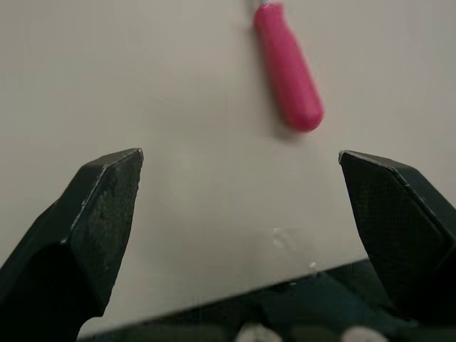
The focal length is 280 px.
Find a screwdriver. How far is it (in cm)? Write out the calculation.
Location: (293, 87)
Endpoints: (268, 72), (304, 58)
Size in the image = sqrt((304 - 268)^2 + (72 - 58)^2) = 39 px
Real size ≈ 2.5 cm
Distance from the camera = focal length * real size / size in the image = 280 * 2.5 / 39 = 17.9 cm
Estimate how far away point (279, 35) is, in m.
0.190
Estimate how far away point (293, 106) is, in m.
0.171
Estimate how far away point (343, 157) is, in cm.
9.6
